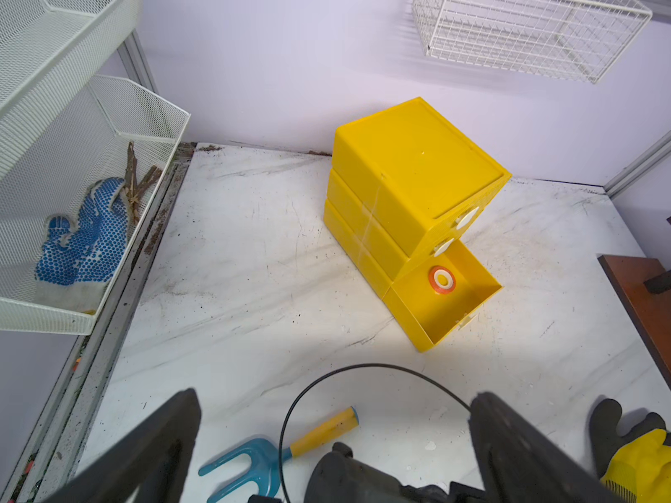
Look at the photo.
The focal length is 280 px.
[request] What forward advance puts the fingertips level with the blue garden fork?
[reply] 165 millimeters
[request] How far does the matt yellow plastic drawer @ column 416, row 170 lie from the point of view of this shot?
[reply] 403 millimeters
[request] Give me the in-plane correction for aiming the gripper at the blue garden fork.
[reply] left: 103 millimeters; down: 320 millimeters
